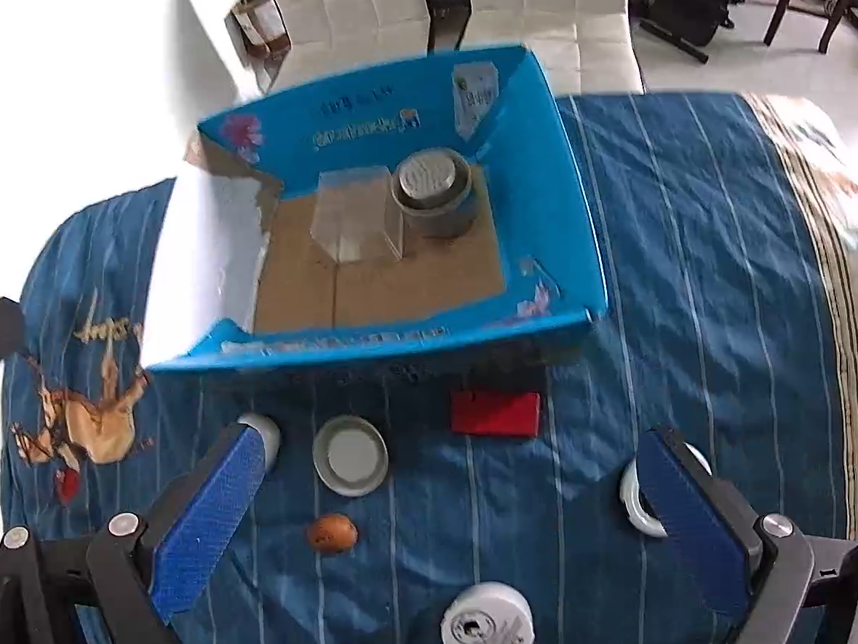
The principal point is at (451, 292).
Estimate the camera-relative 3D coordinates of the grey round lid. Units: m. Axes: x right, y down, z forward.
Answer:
(-0.074, 0.120, 0.322)
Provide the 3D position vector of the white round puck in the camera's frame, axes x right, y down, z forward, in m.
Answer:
(0.027, 0.226, 0.249)
